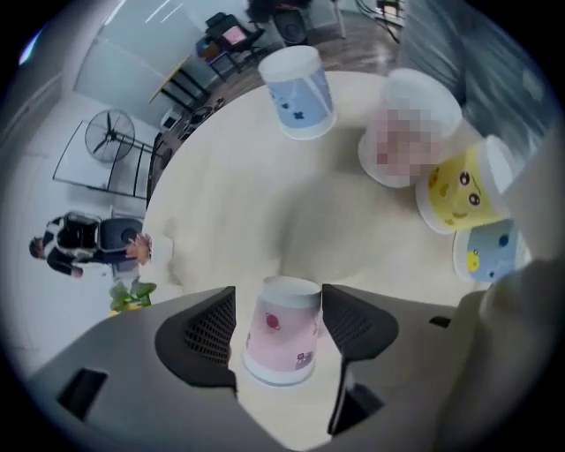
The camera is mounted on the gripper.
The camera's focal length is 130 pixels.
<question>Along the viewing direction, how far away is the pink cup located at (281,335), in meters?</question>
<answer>0.064 meters</answer>
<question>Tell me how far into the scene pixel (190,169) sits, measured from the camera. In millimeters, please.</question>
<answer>221 millimeters</answer>
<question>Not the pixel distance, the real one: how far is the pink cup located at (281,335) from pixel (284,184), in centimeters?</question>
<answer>14.2 centimeters</answer>
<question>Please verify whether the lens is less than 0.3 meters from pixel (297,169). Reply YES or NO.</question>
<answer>YES</answer>
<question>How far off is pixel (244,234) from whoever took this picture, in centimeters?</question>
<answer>16.6 centimeters</answer>
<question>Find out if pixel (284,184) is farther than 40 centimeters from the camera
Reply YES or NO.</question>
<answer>NO</answer>
